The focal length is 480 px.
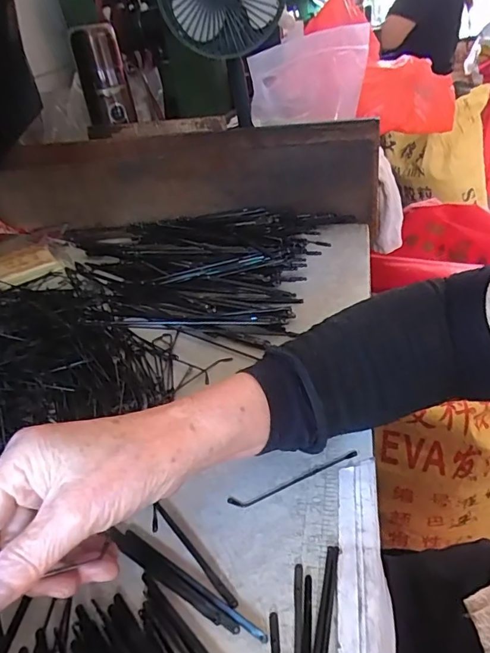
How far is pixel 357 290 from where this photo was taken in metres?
0.469

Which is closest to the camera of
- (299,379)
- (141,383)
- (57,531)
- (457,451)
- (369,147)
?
(57,531)

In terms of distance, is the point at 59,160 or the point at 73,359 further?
the point at 59,160

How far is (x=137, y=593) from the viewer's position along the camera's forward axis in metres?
0.250

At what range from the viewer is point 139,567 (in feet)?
0.858

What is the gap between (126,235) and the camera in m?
0.609

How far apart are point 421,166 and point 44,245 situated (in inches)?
48.80

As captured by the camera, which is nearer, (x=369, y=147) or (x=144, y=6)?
(x=369, y=147)

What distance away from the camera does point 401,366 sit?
11.60 inches

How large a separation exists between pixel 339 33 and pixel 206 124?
187 millimetres

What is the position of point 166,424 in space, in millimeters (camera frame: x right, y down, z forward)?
(-39, 49, 238)

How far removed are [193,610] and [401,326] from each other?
0.197m

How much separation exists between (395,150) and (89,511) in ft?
5.258

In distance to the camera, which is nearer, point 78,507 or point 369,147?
point 78,507

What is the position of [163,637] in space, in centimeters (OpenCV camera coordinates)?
(-4.0, 15.1, 23.0)

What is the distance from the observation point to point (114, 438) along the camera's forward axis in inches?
8.92

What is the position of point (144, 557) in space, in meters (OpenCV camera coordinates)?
(-0.056, 0.129, 0.266)

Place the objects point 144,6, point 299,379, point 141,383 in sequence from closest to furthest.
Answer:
point 299,379
point 141,383
point 144,6

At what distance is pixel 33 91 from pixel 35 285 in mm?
306

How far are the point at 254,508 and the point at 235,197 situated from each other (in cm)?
41.8

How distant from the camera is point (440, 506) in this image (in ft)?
2.136

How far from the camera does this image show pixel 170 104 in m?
1.208

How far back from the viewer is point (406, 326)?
11.63 inches
